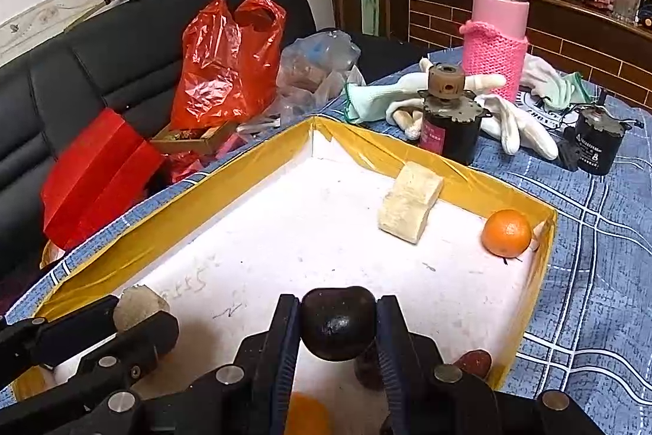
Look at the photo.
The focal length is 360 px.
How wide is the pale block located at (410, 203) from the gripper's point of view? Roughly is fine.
Edge to edge, the pale block located at (410, 203) spans 33mm.

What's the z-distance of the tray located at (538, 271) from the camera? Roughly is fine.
From where the picture was taken, the tray located at (538, 271) is about 199mm away.

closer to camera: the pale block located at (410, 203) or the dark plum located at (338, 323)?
Measured from the camera, the closer of the pale block located at (410, 203) and the dark plum located at (338, 323) is the dark plum.

